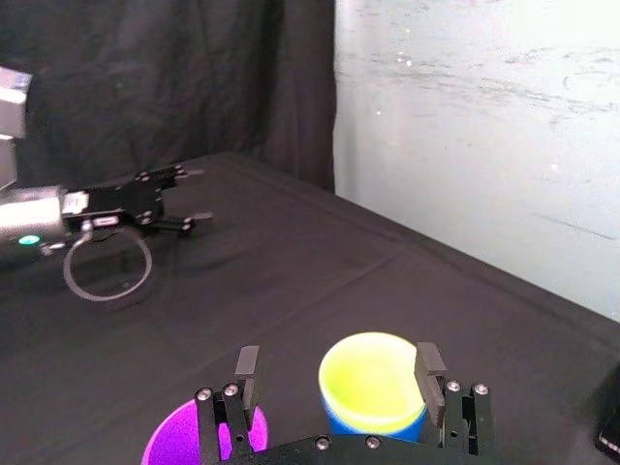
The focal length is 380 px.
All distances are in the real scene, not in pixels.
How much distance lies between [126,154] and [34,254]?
0.321m

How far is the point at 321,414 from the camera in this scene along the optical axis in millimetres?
304

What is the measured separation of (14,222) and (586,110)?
733 mm

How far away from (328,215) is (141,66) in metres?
0.482

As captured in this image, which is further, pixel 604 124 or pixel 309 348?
pixel 604 124

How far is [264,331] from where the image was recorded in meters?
0.388

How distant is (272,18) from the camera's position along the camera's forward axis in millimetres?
808

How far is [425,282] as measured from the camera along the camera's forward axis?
44.0cm

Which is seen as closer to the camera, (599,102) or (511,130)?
(599,102)

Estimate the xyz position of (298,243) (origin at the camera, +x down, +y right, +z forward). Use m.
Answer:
(0.007, -0.021, 0.532)

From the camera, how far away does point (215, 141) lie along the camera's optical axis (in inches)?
34.87

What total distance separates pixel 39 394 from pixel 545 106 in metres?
0.742

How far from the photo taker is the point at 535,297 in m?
0.405

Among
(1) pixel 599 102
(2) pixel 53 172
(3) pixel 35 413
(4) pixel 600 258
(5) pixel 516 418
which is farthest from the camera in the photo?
(2) pixel 53 172

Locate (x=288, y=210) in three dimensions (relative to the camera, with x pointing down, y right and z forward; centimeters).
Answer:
(-4.5, -4.2, 62.3)

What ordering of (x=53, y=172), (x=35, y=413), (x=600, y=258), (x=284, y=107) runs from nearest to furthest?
1. (x=35, y=413)
2. (x=600, y=258)
3. (x=53, y=172)
4. (x=284, y=107)

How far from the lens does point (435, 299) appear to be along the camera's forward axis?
1.355ft

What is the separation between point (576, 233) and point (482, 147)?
0.215 m

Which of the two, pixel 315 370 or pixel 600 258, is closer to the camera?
pixel 315 370

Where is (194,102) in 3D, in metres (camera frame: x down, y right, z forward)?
(-0.292, -0.255, 0.812)

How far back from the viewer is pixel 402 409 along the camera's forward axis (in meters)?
0.202

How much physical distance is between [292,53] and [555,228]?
2.100 ft

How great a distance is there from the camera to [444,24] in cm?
67.6
